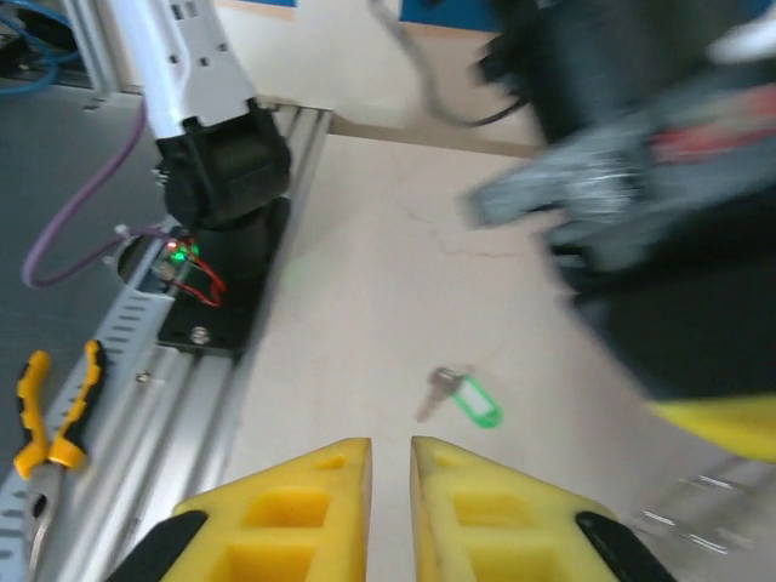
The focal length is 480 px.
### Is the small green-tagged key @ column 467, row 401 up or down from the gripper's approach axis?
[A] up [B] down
[B] down

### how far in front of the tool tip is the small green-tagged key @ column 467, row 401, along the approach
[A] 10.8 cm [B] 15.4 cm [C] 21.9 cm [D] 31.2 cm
[C] 21.9 cm

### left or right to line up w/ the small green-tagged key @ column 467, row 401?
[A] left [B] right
[B] right

